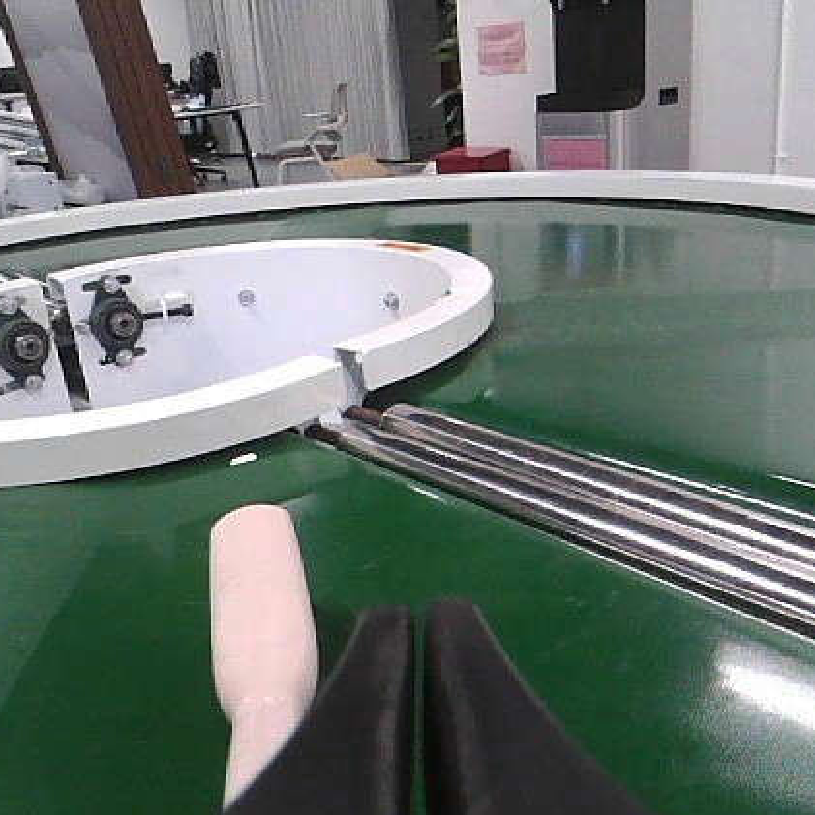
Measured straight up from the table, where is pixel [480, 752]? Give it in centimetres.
19.1 cm
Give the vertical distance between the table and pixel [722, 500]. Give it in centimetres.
0.0 cm
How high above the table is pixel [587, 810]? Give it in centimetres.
19.3 cm
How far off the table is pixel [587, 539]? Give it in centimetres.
0.0 cm
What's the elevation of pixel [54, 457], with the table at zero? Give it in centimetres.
2.3 cm
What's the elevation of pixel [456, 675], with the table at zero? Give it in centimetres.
18.9 cm
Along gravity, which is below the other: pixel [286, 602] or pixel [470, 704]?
pixel [286, 602]
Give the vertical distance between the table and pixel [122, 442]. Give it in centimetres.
2.6 cm
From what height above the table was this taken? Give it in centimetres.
25.1 cm
